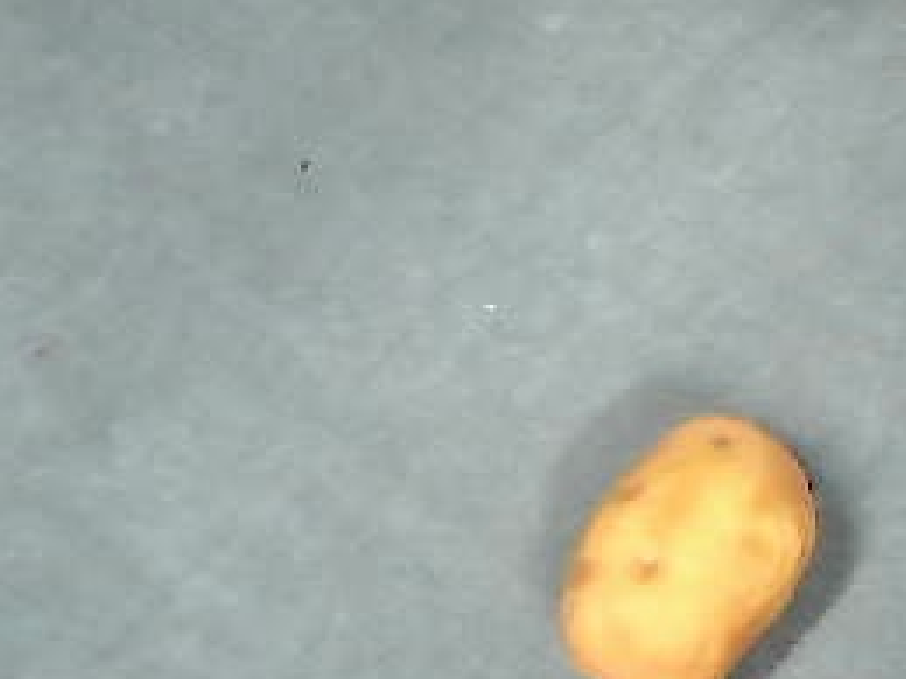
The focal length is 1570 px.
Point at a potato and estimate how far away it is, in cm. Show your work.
Pixel: (690, 558)
Endpoints: (603, 500), (771, 620)
Span in the image = sqrt((771 - 603)^2 + (620 - 500)^2) = 206 px
Physical span: about 5.9 cm
Distance from the camera = focal length * physical span / span in the image = 1570 * 5.9 / 206 = 45.0 cm
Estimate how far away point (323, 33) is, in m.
0.58
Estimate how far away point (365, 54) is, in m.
0.58
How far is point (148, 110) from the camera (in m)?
0.57
